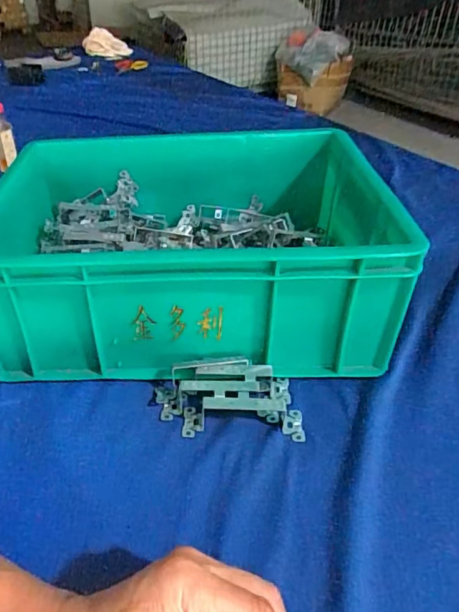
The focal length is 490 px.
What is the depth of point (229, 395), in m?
0.435
